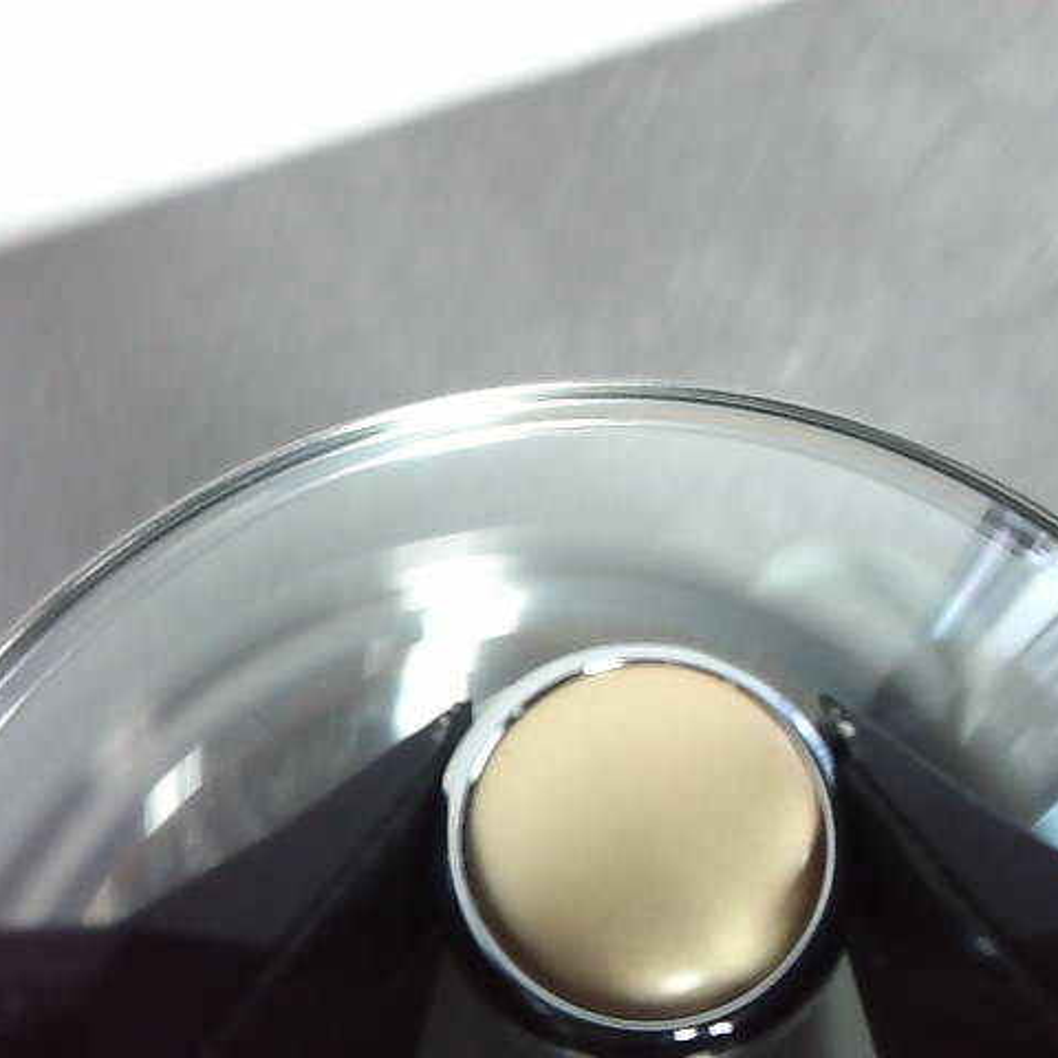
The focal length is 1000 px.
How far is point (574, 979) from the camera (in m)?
0.088
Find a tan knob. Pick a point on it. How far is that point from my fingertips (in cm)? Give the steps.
Where the fingertips would meet: pixel (642, 732), depth ≈ 13.3 cm
Tan knob: pixel (649, 836), depth ≈ 9.5 cm
Forward = object depth − fingertip depth = 9.5 − 13.3 = -3.8 cm
Right of the fingertips ≈ 0.1 cm
Down from the fingertips ≈ 0.2 cm
Total distance = √(forward² + right² + down²) = √((-3.8)² + 0.1² + 0.2²) = 3.8 cm
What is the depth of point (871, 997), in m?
0.106
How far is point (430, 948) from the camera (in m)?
0.109
